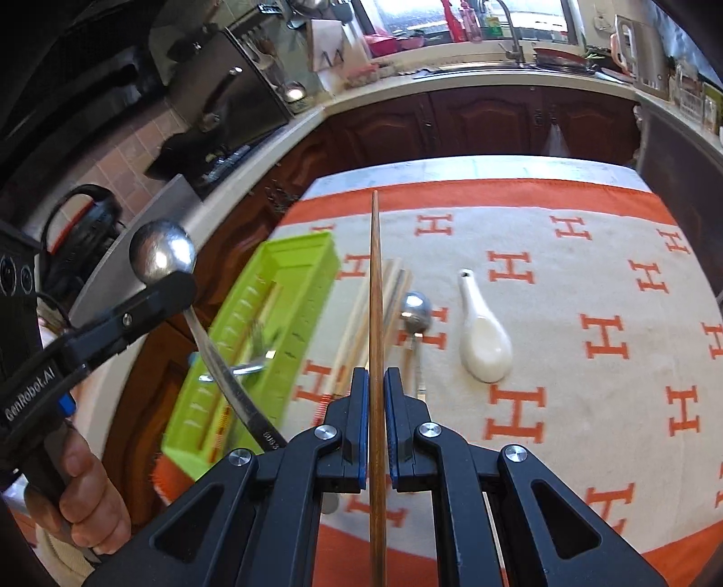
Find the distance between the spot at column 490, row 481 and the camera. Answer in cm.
In camera coordinates, the spot at column 490, row 481 has a depth of 6.5 cm.
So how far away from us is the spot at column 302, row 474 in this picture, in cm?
The spot at column 302, row 474 appears at a camera distance of 6.2 cm.
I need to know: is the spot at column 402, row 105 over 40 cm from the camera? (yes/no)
yes
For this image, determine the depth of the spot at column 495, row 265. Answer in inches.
Seen from the camera, the spot at column 495, row 265 lies at a depth of 10.7 in.
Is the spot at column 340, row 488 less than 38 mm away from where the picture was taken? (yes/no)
no
